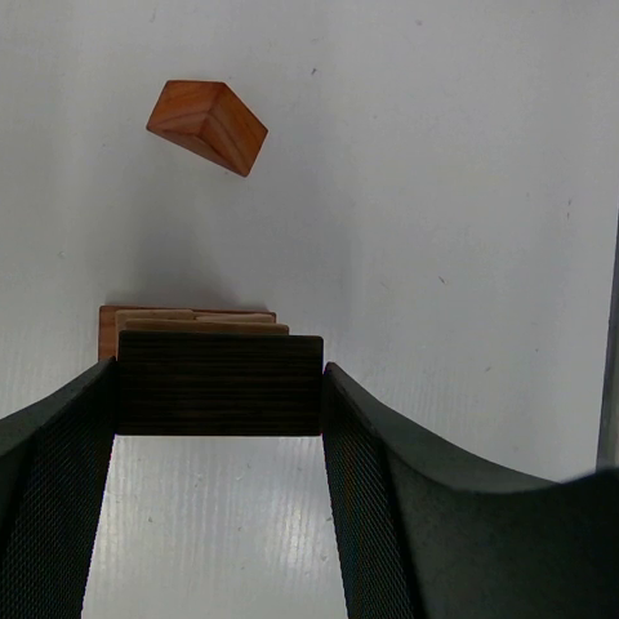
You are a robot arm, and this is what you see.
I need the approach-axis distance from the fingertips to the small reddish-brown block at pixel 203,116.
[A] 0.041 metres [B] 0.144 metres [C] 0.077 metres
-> B
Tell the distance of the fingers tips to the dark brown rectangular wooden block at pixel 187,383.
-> 0.011 metres
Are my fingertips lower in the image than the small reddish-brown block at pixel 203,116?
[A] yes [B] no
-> A
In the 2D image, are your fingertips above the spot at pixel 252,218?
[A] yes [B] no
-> B
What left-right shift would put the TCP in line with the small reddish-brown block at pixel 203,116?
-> left by 0.013 metres
